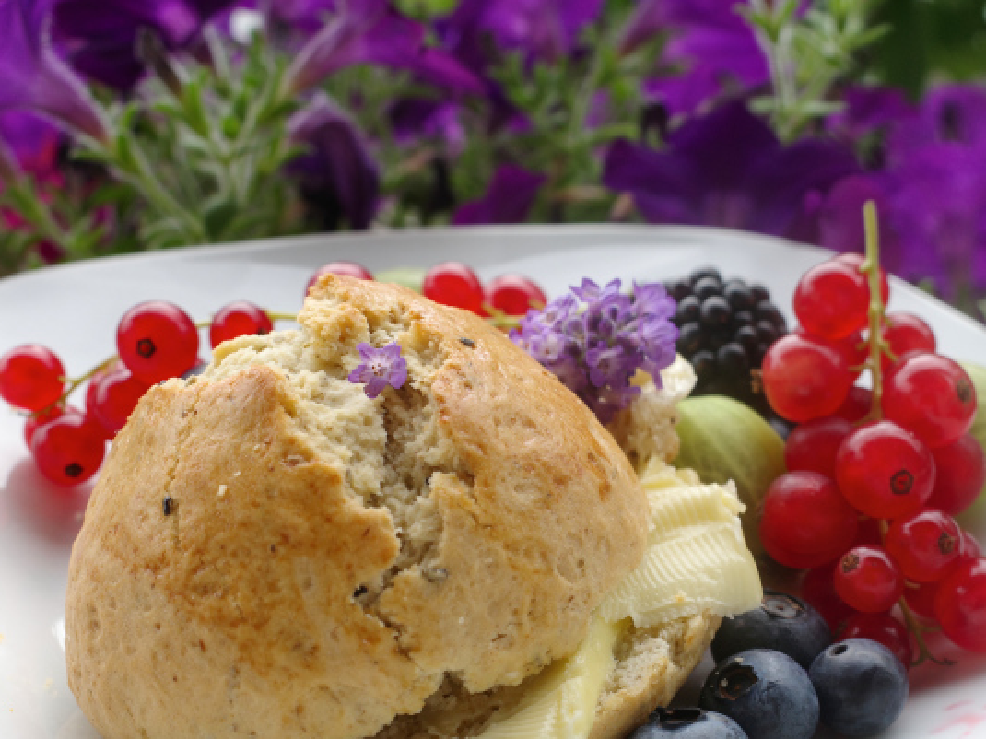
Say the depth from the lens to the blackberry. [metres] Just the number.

0.238

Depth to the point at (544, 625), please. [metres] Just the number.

0.179

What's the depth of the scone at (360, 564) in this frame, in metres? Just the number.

0.174

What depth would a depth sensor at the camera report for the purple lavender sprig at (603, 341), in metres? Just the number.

0.211

